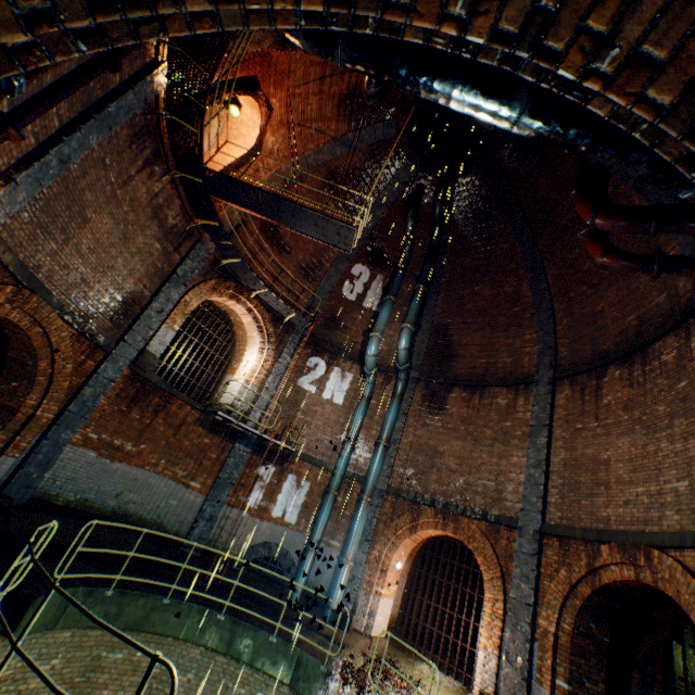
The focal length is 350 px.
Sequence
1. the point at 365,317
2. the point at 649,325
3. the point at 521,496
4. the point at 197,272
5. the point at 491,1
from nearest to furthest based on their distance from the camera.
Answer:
the point at 491,1
the point at 649,325
the point at 521,496
the point at 197,272
the point at 365,317

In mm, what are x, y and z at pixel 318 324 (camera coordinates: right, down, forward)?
(-1364, -1106, 16469)

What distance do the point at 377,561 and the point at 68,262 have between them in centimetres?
1276

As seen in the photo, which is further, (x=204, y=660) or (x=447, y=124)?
(x=447, y=124)

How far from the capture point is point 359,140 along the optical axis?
14375 mm

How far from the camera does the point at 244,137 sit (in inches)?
488

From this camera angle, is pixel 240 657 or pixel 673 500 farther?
pixel 240 657

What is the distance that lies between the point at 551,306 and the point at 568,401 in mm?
3854

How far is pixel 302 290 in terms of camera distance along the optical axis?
53.4ft

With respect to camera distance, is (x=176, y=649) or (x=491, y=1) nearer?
(x=491, y=1)

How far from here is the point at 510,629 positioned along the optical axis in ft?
29.5

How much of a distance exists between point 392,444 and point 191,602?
27.2 ft

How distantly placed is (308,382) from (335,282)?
5007mm

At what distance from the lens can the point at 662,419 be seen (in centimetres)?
803

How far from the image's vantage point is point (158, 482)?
11.6 m

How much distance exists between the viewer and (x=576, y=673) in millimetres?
7781

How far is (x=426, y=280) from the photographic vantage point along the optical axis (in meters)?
15.3

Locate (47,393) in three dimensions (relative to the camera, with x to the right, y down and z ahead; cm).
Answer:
(-752, 116, 870)

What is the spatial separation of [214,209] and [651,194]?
1258 centimetres

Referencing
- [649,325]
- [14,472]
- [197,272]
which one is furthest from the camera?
[197,272]

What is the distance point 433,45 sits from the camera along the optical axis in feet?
4.40

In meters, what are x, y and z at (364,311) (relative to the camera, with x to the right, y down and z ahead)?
(0.83, -1.80, 17.19)

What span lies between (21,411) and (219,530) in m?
7.17
